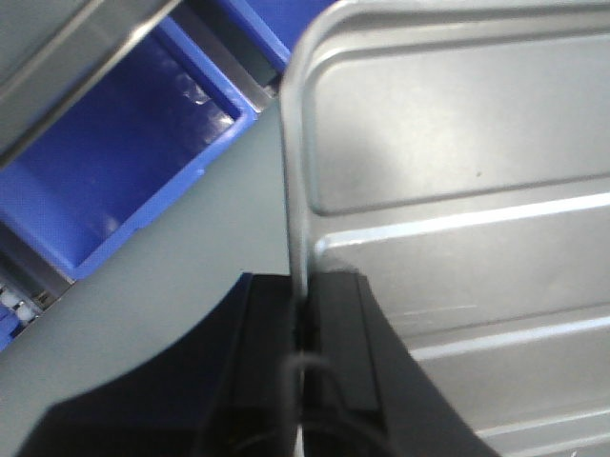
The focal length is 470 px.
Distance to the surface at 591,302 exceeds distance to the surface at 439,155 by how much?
2.2 cm farther.
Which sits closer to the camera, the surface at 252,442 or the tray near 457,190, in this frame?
The surface at 252,442 is the nearer one.
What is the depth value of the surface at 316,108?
Its depth is about 11.8 cm.
